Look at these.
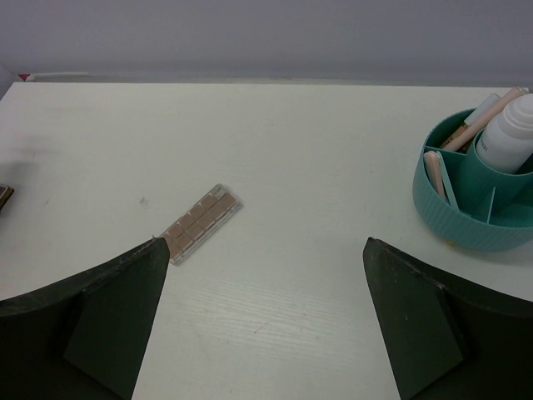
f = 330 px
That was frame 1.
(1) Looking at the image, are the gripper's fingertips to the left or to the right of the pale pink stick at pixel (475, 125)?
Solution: left
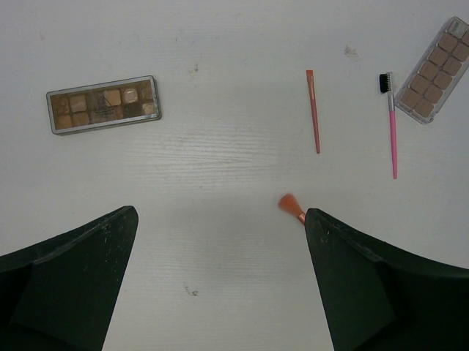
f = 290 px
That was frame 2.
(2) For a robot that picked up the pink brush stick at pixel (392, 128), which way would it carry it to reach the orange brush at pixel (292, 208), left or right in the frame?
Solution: left
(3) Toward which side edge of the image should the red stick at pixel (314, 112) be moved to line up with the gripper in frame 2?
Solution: left
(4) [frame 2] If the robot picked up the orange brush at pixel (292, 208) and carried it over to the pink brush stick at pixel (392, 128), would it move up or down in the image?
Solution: up
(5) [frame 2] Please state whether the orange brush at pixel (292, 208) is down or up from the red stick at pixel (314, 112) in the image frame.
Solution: down
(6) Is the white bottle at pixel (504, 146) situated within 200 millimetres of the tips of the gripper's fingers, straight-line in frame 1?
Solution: nope
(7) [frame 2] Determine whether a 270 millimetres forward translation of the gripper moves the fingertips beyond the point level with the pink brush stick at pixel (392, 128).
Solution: yep
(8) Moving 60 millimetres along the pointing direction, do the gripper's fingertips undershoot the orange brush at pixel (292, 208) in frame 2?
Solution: yep
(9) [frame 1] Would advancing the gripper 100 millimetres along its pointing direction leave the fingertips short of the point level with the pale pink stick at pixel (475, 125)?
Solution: yep
